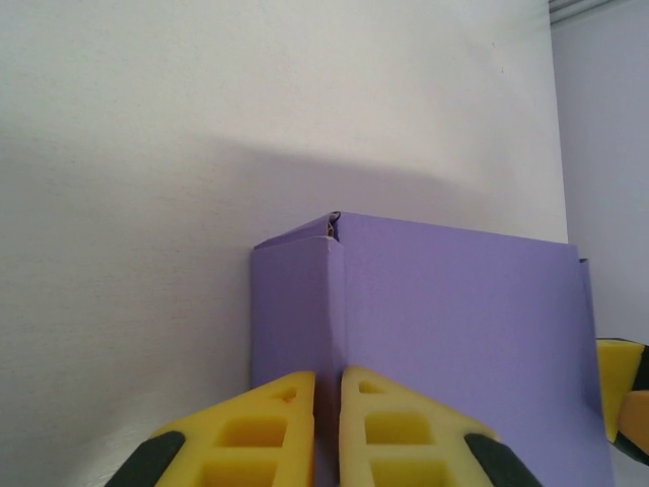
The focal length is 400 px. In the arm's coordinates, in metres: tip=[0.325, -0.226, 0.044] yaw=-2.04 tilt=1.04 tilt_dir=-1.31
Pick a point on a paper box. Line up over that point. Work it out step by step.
Paper box: at (446, 335)
Where the gripper would land: (233, 375)
Gap right in the image ~ 0.043 m
Gap up in the image ~ 0.012 m
Image right, in the arm's axes = (cos(yaw), sin(yaw)) = (cos(-2.04), sin(-2.04)) = (-0.452, -0.892)
Image up, in the arm's axes = (-sin(yaw), cos(yaw)) = (0.892, -0.452)
Move = gap right * image right + gap up * image up = 0.043 * (-0.452, -0.892) + 0.012 * (0.892, -0.452) = (-0.009, -0.044) m
New position = tip + move = (0.325, -0.226) + (-0.009, -0.044) = (0.316, -0.270) m
Length of the move = sqrt((-0.009)**2 + (-0.044)**2) = 0.045 m
Lined up before the move (within 0.02 m)? 0.045 >= 0.02, so no
